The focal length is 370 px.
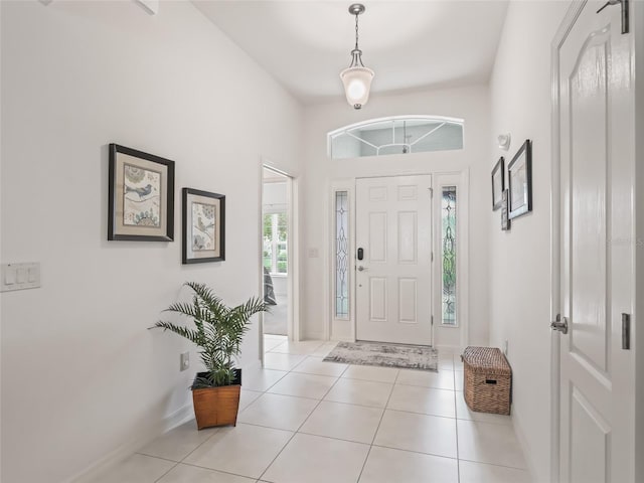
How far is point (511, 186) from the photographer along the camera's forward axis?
265 centimetres

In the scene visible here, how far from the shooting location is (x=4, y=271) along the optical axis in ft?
5.15

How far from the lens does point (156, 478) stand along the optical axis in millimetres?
1946

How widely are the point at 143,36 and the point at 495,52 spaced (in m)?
2.97

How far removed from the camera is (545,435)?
1712 mm

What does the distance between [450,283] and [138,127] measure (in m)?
3.52

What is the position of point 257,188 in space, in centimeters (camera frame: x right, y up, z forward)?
(-63, 51, 362)

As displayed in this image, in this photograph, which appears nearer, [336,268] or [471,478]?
[471,478]

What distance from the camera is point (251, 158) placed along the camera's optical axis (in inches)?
139

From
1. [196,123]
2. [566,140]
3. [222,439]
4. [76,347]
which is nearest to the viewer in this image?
[566,140]

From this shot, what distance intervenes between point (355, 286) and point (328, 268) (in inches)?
16.1

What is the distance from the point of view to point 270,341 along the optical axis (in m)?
4.71

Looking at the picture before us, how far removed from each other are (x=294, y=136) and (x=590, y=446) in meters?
4.04

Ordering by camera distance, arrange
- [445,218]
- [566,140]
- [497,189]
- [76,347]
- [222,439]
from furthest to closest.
1. [445,218]
2. [497,189]
3. [222,439]
4. [76,347]
5. [566,140]

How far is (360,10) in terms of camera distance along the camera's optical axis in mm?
2744

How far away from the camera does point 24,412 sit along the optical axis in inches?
65.0

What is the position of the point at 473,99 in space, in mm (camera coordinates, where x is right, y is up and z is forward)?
(1699, 1597, 4195)

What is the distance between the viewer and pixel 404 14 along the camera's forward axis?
2.85 meters

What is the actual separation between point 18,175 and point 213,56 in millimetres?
1873

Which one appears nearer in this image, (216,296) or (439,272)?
(216,296)

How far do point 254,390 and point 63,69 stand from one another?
2.53m

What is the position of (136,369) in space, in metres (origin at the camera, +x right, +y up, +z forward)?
(-1.12, -0.77, 2.25)
